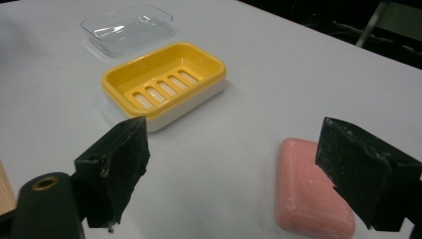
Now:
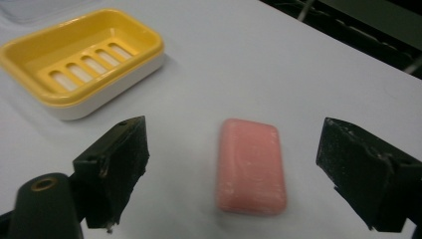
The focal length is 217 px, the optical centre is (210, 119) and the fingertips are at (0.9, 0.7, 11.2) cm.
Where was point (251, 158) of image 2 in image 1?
[313, 177]
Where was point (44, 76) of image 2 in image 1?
[129, 96]
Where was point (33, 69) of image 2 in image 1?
[122, 90]
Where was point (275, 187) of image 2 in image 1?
[340, 209]
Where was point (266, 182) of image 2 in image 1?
[330, 202]
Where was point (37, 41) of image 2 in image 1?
[127, 69]
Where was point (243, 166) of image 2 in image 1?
[304, 184]
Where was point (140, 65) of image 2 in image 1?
[204, 88]
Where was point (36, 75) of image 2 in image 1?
[124, 95]
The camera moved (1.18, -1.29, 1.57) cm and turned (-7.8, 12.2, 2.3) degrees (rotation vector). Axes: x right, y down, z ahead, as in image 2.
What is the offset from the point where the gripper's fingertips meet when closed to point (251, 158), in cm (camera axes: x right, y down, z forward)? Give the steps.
Match in image 1: (313, 177)
Lens distortion: small
Corrected for the turn = (313, 177) rotated by (7.8, -12.2, -2.3) degrees = (261, 140)
Disparity in y = 140 − 158 = -18 px
Pixels from centre = 140 − 119 = 21 px
Depth = (focal length × move down − pixels from centre × move ahead) ÷ disparity = (217 × (-1.29) − 21 × 1.57) ÷ (-18) = (-279.93 − 32.97) ÷ (-18) = -312.9 ÷ (-18) = 17.4 cm
Right of the camera = (x − centre x) × depth ÷ focal length = (251 − 210) × 17.4 ÷ 217 = 3.3 cm
Down from the camera = (y − centre y) × depth ÷ focal length = (158 − 119) × 17.4 ÷ 217 = 3.1 cm
Offset = (right, down, depth) − fingertips = (3.3, 3.1, 17.4) − (0.9, 0.7, 11.2) = (2.4, 2.4, 6.2) cm
Between the fingers? no
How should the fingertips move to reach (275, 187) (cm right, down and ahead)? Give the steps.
Match in image 1: (340, 209)
Lens distortion: small
Corrected for the turn = (340, 209) rotated by (7.8, -12.2, -2.3) degrees = (282, 166)
Disparity in y = 166 − 187 = -21 px
Pixels from centre = 166 − 119 = 47 px
Depth = (focal length × move down − pixels from centre × move ahead) ÷ disparity = (217 × (-1.29) − 47 × 1.57) ÷ (-21) = (-279.93 − 73.79) ÷ (-21) = -353.72 ÷ (-21) = 16.8 cm
Right of the camera = (x − centre x) × depth ÷ focal length = (275 − 210) × 16.8 ÷ 217 = 5.0 cm
Down from the camera = (y − centre y) × depth ÷ focal length = (187 − 119) × 16.8 ÷ 217 = 5.3 cm
Offset = (right, down, depth) − fingertips = (5.0, 5.3, 16.8) − (0.9, 0.7, 11.2) = (4.1, 4.6, 5.6) cm
Between the fingers? no
